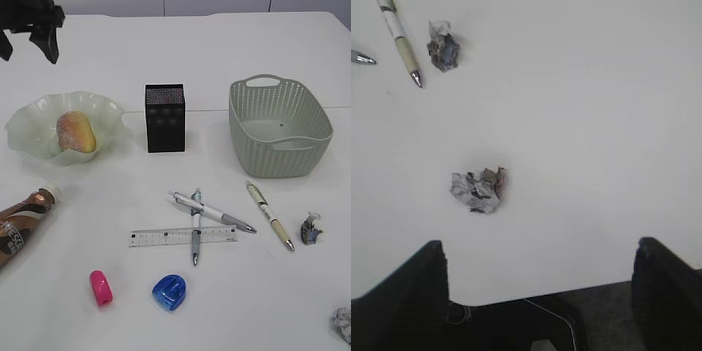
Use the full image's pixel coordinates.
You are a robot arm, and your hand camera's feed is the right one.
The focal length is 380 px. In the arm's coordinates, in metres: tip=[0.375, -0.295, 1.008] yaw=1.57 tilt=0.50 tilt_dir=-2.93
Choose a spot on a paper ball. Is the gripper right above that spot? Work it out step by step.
Paper ball: pixel (478, 191)
Going straight down, the gripper lands at: (563, 212)
Offset right in the picture ≈ -0.074 m
Offset up in the picture ≈ 0.021 m
Picture right, in the arm's axes = (cos(yaw), sin(yaw)) = (cos(1.57), sin(1.57)) = (0.001, 1.000)
Picture up, in the arm's axes = (-sin(yaw), cos(yaw)) = (-1.000, 0.001)
Move = offset right · picture right + offset up · picture up = -0.074 · (0.001, 1.000) + 0.021 · (-1.000, 0.001) = (-0.021, -0.074) m
New position = tip + move = (0.375, -0.295) + (-0.021, -0.074) = (0.354, -0.369) m
Distance to move = √((-0.021)² + (-0.074)²) = 0.077 m
Lined up (within 0.02 m)? 0.077 ≥ 0.02, so no
